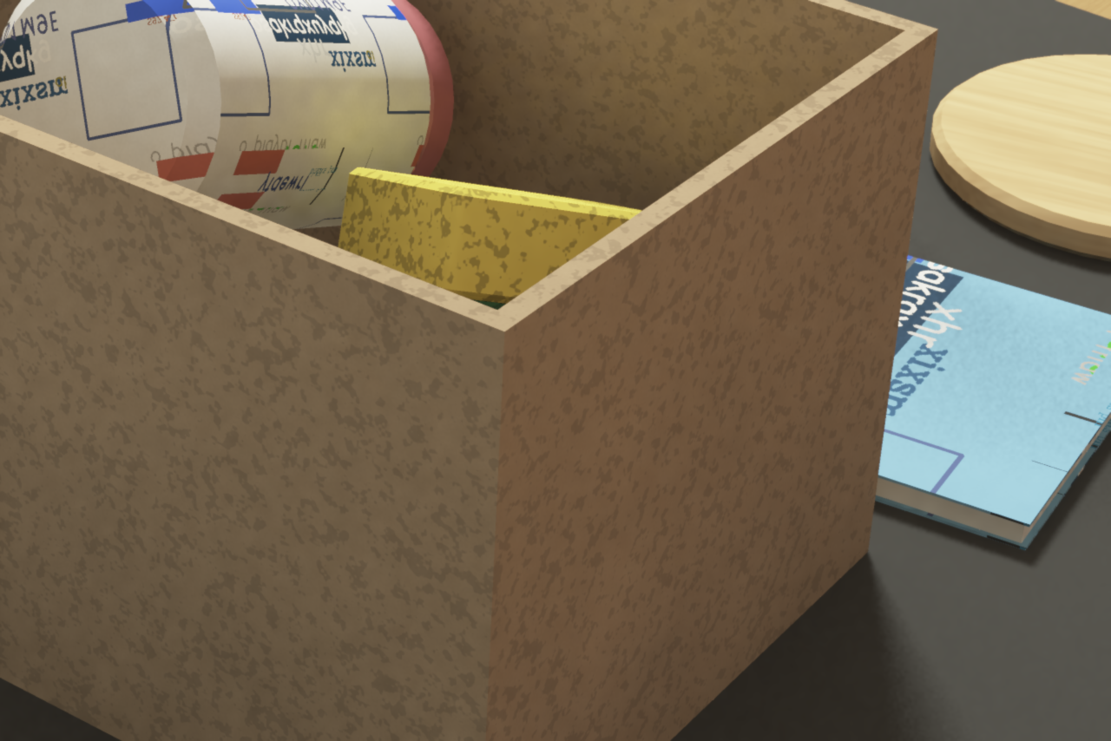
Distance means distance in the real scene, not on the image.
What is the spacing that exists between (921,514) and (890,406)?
4.8cm

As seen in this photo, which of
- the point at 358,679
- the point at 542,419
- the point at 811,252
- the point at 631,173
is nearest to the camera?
the point at 542,419

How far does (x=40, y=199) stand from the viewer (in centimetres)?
65.5

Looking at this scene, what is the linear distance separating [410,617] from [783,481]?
143 millimetres

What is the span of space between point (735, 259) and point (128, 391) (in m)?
0.151

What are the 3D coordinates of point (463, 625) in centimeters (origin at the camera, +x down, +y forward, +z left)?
(5.9, 63.3, 2.1)

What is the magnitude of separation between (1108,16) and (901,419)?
7.867 feet

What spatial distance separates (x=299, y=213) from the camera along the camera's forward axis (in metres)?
0.750

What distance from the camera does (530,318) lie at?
594mm

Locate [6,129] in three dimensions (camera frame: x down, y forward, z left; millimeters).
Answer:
(-57, 654, 130)

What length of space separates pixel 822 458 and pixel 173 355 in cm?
20.1

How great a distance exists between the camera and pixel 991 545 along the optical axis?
2.708ft

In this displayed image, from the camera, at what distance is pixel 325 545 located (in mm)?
649

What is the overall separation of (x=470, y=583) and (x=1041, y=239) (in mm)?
418

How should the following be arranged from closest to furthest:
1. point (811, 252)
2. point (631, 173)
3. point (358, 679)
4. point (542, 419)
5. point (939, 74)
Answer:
point (542, 419) → point (358, 679) → point (811, 252) → point (631, 173) → point (939, 74)

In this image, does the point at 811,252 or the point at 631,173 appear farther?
the point at 631,173

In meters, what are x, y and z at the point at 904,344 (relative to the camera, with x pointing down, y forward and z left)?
(-0.009, 0.904, -0.115)

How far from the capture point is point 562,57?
2.620 feet

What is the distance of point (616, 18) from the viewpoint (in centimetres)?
78.1

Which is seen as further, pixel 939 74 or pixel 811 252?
pixel 939 74

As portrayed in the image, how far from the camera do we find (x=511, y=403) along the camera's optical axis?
60.0cm

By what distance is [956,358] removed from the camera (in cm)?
89.8

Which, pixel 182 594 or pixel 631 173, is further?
pixel 631 173
